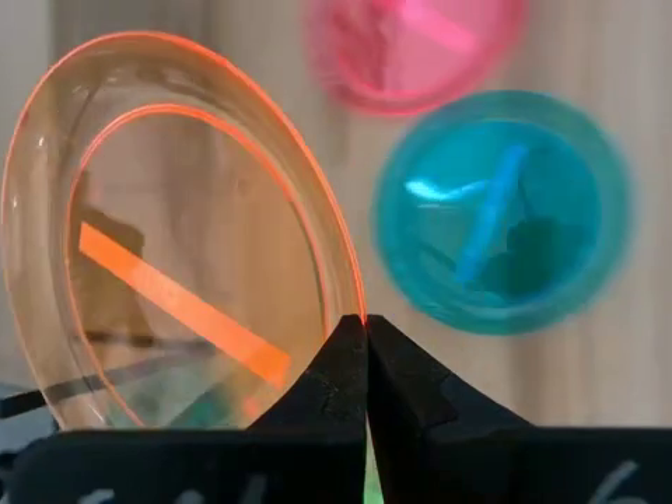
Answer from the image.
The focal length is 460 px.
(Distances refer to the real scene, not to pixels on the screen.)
Straight-line distance, the point at (527, 226) to the point at (412, 261): 8 cm.
The distance from the camera to the point at (578, 304) is 29 cm.
The distance separating the point at (651, 51) and the point at (433, 88) is roughly 13 cm.
In camera coordinates, the point at (461, 93) has a depth of 32 cm.
The real-world distance between the point at (578, 304) and the point at (409, 105) is approximately 18 cm.
